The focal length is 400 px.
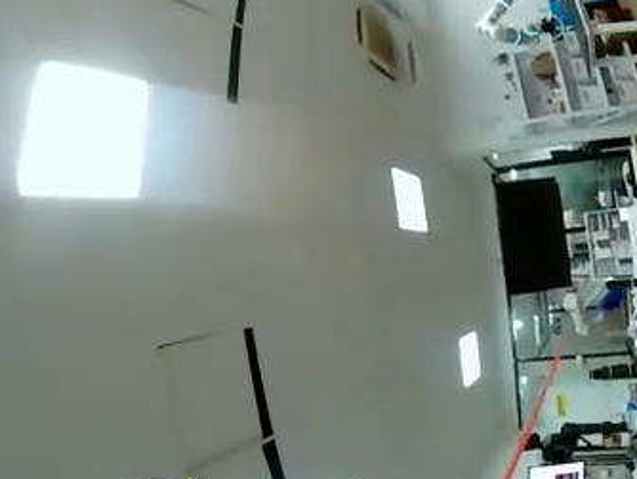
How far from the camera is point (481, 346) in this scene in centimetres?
484.6

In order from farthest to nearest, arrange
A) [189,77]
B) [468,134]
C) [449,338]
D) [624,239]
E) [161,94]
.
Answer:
[468,134], [449,338], [189,77], [161,94], [624,239]

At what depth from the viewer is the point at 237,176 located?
220.9cm

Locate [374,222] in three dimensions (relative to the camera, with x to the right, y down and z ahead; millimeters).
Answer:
(452, -140, 3260)

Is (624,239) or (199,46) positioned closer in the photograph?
(624,239)

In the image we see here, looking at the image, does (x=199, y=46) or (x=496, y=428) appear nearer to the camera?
(x=199, y=46)

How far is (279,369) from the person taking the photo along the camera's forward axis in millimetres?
2185

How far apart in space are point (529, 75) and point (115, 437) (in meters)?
4.893

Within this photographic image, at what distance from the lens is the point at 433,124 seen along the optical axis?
459.0 cm

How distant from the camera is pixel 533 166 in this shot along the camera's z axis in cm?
531.1

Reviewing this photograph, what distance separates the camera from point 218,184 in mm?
2096

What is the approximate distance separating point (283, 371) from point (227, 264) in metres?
0.678

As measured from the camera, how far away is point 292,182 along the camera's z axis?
2568 mm

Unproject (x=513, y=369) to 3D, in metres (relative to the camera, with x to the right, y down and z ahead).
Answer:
(3.014, 2.001, 5.497)

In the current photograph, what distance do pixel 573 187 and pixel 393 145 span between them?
3171mm

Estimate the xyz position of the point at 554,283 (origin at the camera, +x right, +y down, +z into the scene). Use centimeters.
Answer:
(123.1, 20.4, 185.2)

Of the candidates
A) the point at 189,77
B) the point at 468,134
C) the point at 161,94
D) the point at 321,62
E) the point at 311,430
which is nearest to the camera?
the point at 161,94

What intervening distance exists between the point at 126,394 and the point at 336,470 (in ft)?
5.039

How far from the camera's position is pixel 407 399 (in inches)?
125.91

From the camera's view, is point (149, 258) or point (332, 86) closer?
point (149, 258)

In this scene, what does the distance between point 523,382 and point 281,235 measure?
195.71 inches

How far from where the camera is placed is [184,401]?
1.667 m

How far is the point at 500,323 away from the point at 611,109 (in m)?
3.671
